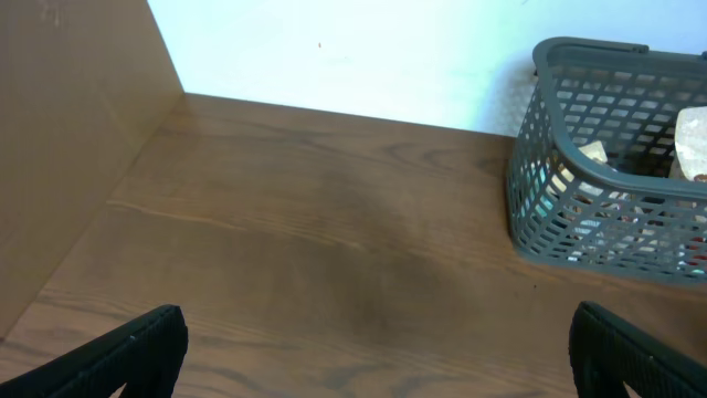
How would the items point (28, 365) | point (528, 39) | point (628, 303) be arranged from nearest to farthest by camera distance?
1. point (28, 365)
2. point (628, 303)
3. point (528, 39)

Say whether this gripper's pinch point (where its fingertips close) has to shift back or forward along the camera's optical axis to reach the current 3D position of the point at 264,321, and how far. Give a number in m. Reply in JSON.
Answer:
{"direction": "forward", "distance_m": 0.466}

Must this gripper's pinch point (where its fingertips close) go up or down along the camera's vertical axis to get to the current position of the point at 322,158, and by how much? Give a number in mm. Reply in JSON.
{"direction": "up", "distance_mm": 120}

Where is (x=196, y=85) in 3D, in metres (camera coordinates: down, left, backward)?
(-0.279, 0.393, -0.878)

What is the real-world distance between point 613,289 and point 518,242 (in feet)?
0.566

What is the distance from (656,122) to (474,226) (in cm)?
37.0

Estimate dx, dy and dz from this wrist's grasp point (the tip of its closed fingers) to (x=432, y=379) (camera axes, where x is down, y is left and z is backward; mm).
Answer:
(227, -111, -419)

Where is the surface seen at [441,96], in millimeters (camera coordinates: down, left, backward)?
(-222, -186, -778)

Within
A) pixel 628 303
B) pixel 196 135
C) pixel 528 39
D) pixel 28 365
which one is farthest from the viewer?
pixel 196 135

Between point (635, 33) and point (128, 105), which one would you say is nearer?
point (635, 33)

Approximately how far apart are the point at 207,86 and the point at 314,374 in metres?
0.706

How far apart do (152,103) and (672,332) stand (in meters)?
1.067

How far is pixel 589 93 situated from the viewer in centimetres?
61.6

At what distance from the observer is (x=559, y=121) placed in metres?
0.442

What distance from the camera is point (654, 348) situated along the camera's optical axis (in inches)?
2.74

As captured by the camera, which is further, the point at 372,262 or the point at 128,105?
the point at 128,105

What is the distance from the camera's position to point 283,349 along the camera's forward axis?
535mm

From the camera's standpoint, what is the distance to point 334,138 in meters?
0.811

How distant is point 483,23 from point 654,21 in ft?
0.901

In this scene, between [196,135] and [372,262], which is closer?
[372,262]

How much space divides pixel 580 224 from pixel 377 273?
0.317 m

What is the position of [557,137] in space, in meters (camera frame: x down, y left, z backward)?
(-0.073, -0.241, -0.427)

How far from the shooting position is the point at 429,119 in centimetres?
83.2

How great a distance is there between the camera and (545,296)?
59.4 centimetres

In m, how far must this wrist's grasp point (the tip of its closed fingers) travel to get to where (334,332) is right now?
0.489

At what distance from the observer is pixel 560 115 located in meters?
0.447

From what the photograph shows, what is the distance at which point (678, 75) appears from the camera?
1.860 feet
